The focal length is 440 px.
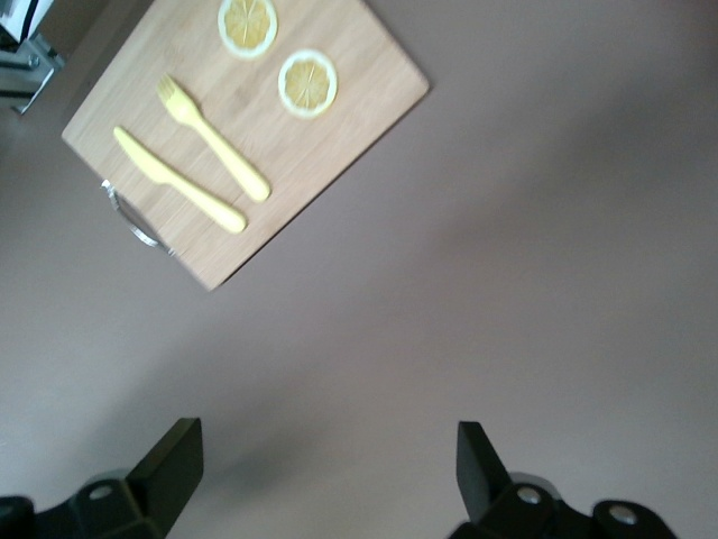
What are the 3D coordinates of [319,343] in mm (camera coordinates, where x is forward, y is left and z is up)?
(525, 51, -87)

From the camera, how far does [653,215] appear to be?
0.421 metres

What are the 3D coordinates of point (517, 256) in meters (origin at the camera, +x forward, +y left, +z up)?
(0.455, -0.164, 0.015)

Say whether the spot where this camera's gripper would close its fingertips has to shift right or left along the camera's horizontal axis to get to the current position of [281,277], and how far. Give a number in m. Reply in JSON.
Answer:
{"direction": "left", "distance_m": 0.083}

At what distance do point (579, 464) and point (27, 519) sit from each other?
0.572 metres

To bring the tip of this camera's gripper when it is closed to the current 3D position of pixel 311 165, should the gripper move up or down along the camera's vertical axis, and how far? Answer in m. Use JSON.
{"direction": "up", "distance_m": 0.167}

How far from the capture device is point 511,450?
53.1 cm

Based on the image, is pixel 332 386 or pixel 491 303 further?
pixel 332 386

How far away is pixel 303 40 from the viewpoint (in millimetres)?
406

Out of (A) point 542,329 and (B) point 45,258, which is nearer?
(A) point 542,329

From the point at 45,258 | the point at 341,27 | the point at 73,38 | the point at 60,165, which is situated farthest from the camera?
the point at 45,258

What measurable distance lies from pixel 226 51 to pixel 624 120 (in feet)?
1.257

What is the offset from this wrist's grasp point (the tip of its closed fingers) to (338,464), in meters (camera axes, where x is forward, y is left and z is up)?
(0.415, 0.021, -0.198)

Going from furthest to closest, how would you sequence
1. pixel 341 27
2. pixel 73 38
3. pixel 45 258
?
pixel 45 258, pixel 73 38, pixel 341 27

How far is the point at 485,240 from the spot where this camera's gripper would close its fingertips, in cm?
33.6

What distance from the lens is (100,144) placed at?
0.470 m

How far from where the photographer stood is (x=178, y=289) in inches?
20.88

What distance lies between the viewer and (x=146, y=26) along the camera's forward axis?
1.389 feet

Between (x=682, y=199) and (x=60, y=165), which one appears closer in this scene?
(x=682, y=199)

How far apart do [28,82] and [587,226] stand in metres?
0.607

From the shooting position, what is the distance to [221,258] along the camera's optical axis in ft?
1.620

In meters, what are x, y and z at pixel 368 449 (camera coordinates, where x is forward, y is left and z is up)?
(0.564, -0.009, -0.232)

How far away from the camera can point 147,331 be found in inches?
21.96

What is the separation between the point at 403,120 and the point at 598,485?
0.492m

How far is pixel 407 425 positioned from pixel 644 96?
43.2cm

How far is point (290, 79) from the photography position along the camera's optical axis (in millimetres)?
417

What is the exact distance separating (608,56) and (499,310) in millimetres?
262
